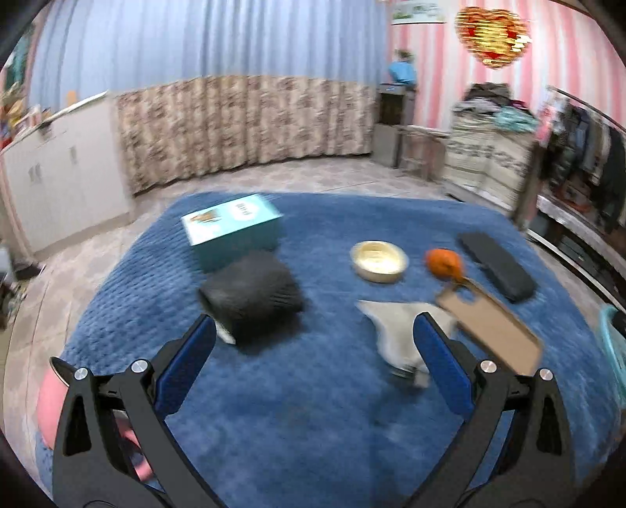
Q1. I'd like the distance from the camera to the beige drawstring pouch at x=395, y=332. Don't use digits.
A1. One hundred seventy-eight millimetres.

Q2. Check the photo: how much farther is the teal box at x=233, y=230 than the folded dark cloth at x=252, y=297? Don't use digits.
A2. Seventy-seven millimetres.

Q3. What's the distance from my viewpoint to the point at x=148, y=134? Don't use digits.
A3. One thousand five hundred sixty millimetres.

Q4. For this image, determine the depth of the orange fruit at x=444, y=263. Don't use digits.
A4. Two hundred sixty-two millimetres.

